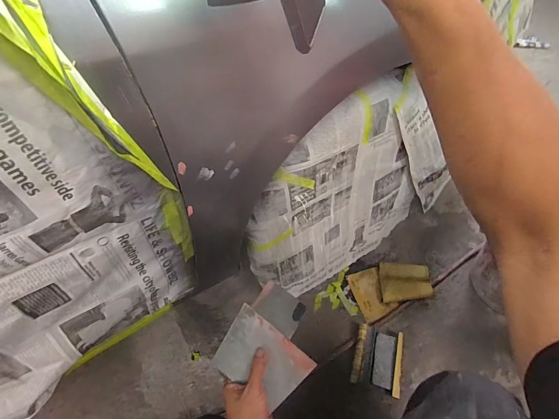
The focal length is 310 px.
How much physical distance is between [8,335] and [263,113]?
1.452 ft

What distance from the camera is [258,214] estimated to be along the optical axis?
2.015 ft

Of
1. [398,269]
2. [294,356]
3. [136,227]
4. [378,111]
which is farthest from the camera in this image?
[398,269]

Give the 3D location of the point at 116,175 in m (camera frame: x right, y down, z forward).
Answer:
(-0.191, -0.040, 0.360)

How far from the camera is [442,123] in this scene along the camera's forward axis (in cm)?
23.5

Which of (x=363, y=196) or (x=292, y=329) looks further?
(x=363, y=196)

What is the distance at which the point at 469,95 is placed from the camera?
0.680 ft

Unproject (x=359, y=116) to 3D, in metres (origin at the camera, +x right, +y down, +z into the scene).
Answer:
(0.153, -0.176, 0.582)

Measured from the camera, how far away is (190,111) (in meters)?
0.39

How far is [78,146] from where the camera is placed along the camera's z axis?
1.046ft

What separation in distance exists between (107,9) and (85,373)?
2.873ft

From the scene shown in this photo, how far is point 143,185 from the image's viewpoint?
0.39 meters

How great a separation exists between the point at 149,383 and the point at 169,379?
0.05 meters

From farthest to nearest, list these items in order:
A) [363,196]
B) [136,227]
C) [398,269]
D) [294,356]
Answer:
[398,269] > [363,196] > [294,356] > [136,227]

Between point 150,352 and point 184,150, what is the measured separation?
663mm

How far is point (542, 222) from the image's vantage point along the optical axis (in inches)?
8.77

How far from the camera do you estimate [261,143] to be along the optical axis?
48.3 centimetres

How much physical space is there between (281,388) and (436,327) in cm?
56.4

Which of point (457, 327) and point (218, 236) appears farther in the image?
point (457, 327)

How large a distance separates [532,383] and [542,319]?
2.02 inches

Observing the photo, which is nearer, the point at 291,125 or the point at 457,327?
the point at 291,125

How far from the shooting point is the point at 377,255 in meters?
0.98

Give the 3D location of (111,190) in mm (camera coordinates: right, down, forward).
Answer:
(-199, -22, 363)
